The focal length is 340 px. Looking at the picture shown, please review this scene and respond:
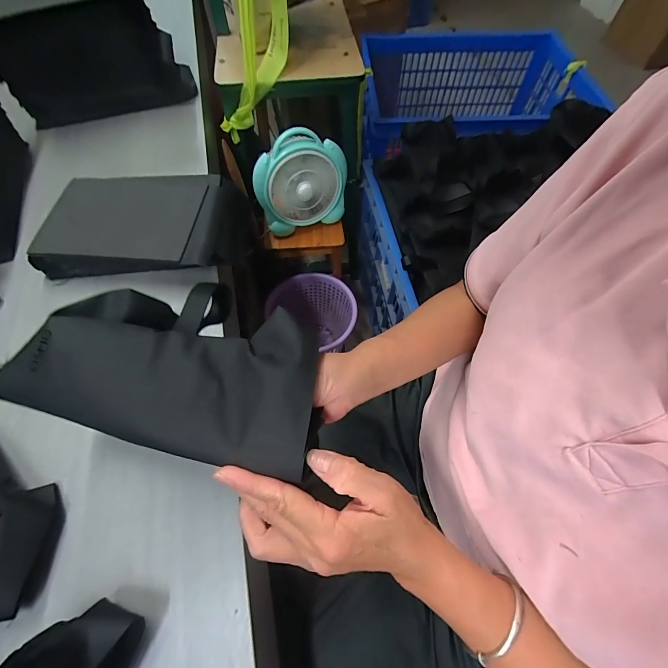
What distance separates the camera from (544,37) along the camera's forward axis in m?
1.365

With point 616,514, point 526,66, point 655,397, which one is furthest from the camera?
point 526,66

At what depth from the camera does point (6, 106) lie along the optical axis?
60.3cm

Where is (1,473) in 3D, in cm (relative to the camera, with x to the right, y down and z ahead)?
(-35.6, 14.9, 36.2)

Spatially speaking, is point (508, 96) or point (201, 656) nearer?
point (201, 656)

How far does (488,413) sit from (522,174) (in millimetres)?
729

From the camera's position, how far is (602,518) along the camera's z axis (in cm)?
20.5

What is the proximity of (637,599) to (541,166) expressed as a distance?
34.54 inches

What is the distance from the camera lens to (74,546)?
0.341m

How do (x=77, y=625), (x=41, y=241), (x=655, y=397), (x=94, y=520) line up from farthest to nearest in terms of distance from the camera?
(x=41, y=241) → (x=94, y=520) → (x=77, y=625) → (x=655, y=397)

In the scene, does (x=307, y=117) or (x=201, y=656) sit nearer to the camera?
(x=201, y=656)

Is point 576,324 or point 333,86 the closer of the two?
point 576,324

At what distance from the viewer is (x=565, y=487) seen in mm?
228

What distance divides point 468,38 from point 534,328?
165.1cm

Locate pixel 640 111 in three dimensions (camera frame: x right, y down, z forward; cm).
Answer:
(17.3, -12.6, 19.1)

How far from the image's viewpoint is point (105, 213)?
0.487 metres

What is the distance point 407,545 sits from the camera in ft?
0.752

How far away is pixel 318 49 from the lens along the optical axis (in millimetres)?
792

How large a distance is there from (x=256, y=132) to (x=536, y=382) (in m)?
1.527

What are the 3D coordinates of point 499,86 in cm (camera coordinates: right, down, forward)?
(75.0, -112.4, 153.0)

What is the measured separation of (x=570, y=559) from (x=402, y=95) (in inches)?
71.15

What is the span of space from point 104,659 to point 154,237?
439 millimetres

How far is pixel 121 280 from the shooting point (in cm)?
49.2
